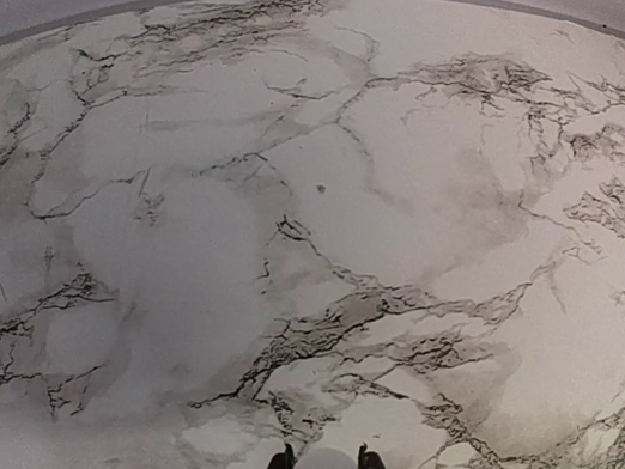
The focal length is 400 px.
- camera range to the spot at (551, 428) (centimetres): 15.2
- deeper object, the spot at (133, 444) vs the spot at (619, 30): spot at (619, 30)
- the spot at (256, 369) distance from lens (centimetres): 14.7
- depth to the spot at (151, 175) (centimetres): 16.7
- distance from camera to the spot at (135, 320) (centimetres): 14.7
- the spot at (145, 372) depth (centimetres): 14.1
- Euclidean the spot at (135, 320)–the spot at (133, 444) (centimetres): 5.0
